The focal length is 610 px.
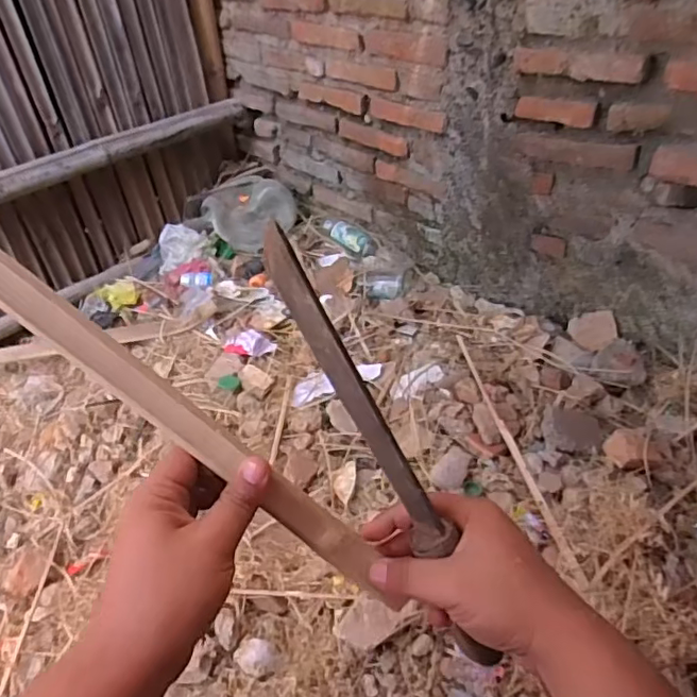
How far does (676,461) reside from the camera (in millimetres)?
995

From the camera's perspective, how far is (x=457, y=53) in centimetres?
113.4

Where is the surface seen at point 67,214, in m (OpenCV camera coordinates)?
(-0.662, -0.317, 1.427)

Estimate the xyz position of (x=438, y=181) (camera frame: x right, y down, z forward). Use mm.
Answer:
(193, -361, 1306)

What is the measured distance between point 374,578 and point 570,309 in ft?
3.30

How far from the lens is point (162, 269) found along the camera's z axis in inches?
60.73

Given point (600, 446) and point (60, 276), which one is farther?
point (60, 276)

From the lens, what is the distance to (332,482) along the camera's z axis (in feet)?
3.33

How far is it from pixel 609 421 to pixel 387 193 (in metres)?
0.72

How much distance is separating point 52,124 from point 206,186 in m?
0.43

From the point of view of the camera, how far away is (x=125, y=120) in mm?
1453

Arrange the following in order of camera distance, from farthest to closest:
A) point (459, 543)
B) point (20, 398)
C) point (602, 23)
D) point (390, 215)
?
point (390, 215), point (20, 398), point (602, 23), point (459, 543)

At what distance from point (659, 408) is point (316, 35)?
1.06 meters

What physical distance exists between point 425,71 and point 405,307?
482 mm

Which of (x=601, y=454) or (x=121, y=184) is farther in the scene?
(x=121, y=184)

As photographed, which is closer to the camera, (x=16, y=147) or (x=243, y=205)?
(x=16, y=147)

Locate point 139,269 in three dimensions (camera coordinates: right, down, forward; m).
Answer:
(-0.538, -0.204, 1.562)

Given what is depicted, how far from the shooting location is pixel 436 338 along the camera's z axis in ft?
4.16

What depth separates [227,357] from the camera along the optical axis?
1.25 meters

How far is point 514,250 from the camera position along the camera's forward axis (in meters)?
1.27

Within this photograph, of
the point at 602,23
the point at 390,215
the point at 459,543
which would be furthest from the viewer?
the point at 390,215

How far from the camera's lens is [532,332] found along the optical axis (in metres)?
1.23

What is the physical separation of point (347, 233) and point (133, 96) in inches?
23.78
